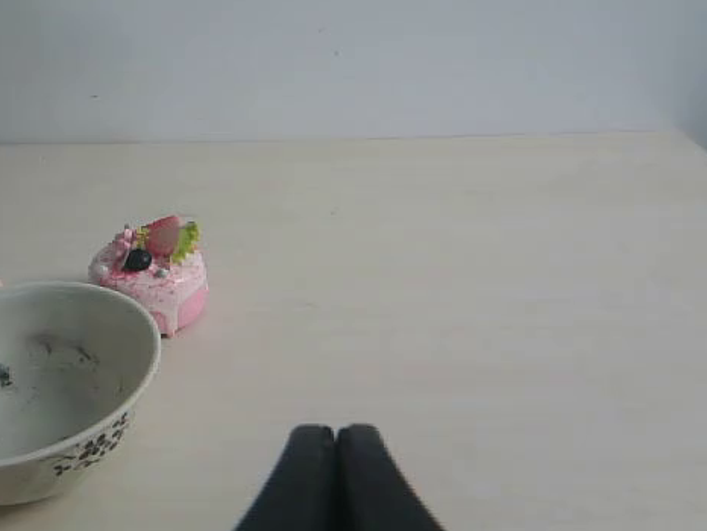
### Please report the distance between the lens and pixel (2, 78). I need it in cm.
About 62.2 cm.

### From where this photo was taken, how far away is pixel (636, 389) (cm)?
About 40.7 cm.

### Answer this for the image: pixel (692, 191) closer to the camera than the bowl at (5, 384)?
No.

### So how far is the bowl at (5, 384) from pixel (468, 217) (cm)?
About 34.0 cm.

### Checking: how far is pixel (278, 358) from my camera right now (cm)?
About 41.7 cm.

